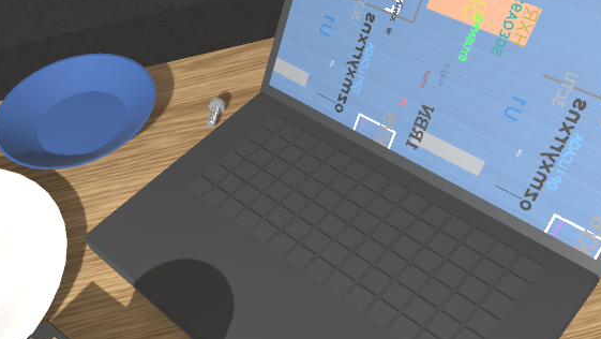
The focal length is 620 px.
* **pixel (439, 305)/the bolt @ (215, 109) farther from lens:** The bolt @ (215, 109).
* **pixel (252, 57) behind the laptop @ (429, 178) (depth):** 6 inches.
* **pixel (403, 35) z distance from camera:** 20 inches.
